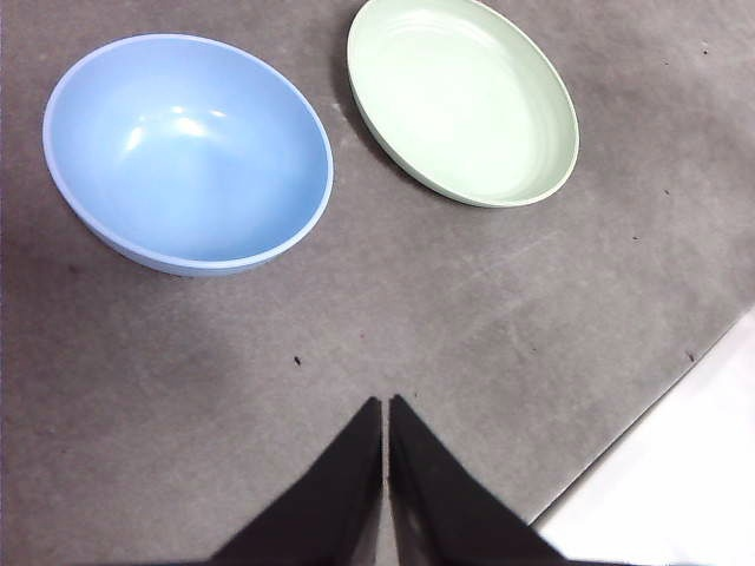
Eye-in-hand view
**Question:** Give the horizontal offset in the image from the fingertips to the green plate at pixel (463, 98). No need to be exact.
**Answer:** 61 mm to the right

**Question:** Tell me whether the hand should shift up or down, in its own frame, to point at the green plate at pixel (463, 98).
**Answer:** up

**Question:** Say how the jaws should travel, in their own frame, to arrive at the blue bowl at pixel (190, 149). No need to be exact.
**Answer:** 116 mm to the left / 35 mm up / 218 mm forward

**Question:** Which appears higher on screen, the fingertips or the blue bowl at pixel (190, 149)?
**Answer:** the blue bowl at pixel (190, 149)

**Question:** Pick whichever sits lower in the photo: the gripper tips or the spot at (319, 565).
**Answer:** the spot at (319, 565)

